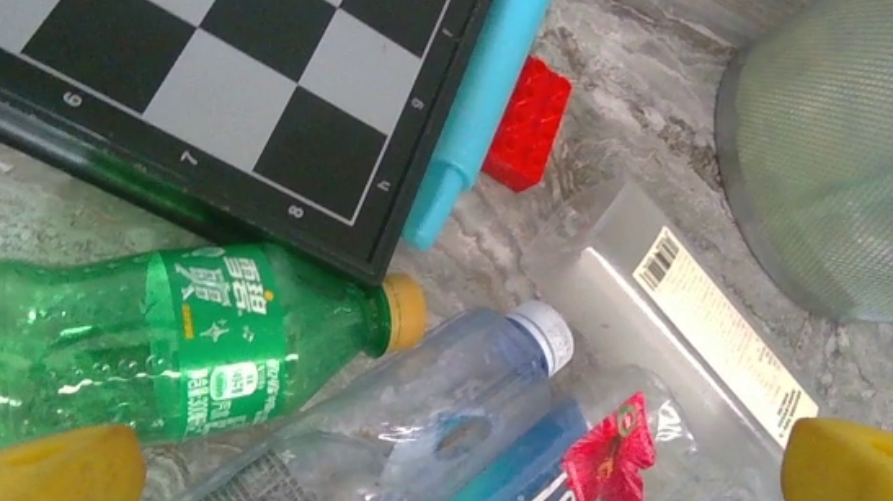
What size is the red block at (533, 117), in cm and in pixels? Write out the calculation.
Real size ≈ 6.4 cm
Opposite edges: (506, 185), (553, 72)
Size in the image = sqrt((553 - 506)^2 + (185 - 72)^2) = 122 px
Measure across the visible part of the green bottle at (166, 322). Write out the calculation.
Real size ≈ 5.5 cm
Opposite edges: (159, 254), (178, 437)
Size in the image = sqrt((178 - 159)^2 + (437 - 254)^2) = 184 px
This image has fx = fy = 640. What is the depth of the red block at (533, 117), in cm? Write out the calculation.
Distance from the camera = focal length * real size / size in the image = 640 * 6.4 / 122 = 33.6 cm
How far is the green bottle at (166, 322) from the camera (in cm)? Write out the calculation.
Distance from the camera = focal length * real size / size in the image = 640 * 5.5 / 184 = 19.1 cm
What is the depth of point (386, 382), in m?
0.230
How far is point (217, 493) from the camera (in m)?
0.194
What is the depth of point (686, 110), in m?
0.406
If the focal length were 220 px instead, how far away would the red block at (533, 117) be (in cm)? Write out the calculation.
Distance from the camera = focal length * real size / size in the image = 220 * 6.4 / 122 = 11.5 cm
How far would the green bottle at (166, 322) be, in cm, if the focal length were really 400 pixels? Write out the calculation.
Distance from the camera = focal length * real size / size in the image = 400 * 5.5 / 184 = 12.0 cm
